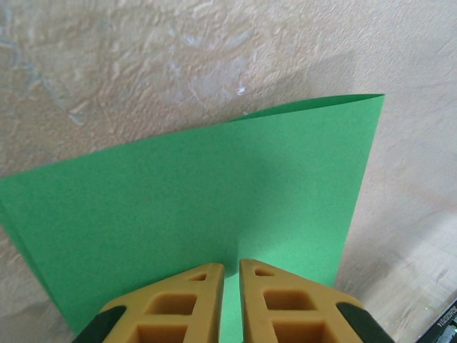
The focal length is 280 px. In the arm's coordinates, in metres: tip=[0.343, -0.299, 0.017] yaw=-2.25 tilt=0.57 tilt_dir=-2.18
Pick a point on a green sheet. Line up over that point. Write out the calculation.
Green sheet: pixel (260, 186)
Where the gripper would land: (228, 271)
Gap right in the picture ≈ 0.009 m
Gap up in the picture ≈ 0.032 m
Picture right, in the arm's axes = (cos(yaw), sin(yaw)) = (cos(-2.25), sin(-2.25)) = (-0.628, -0.778)
Picture up, in the arm's axes = (-sin(yaw), cos(yaw)) = (0.778, -0.628)
Move = gap right × picture right + gap up × picture up = 0.009 × (-0.628, -0.778) + 0.032 × (0.778, -0.628) = (0.019, -0.027) m
Goal = tip + move = (0.343, -0.299) + (0.019, -0.027) = (0.362, -0.326) m
Length of the move = √(0.019² + (-0.027)²) = 0.033 m
Lined up before the move (within 0.02 m)? 0.033 ≥ 0.02, so no
